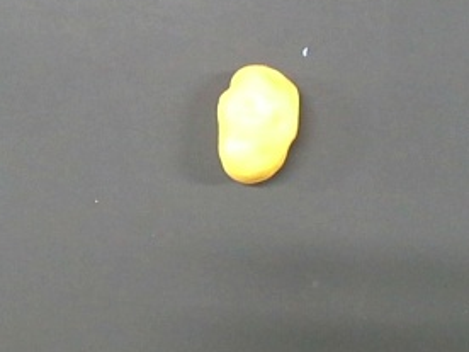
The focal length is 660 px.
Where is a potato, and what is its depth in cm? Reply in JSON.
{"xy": [259, 123], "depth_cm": 50.6}
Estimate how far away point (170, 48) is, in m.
0.551
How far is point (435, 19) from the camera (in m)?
0.540
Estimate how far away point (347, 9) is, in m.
0.541
